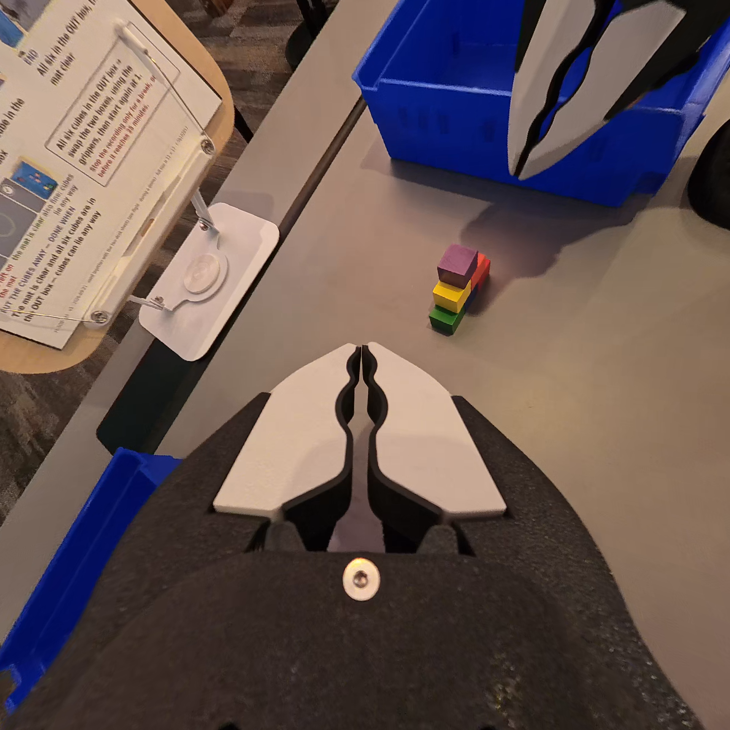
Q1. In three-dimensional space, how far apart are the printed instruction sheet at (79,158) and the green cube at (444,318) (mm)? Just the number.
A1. 340

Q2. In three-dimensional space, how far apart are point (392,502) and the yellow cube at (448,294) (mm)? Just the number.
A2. 237

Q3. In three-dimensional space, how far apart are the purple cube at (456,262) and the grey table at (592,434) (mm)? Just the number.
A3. 183

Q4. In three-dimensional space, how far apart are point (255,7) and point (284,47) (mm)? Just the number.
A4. 583

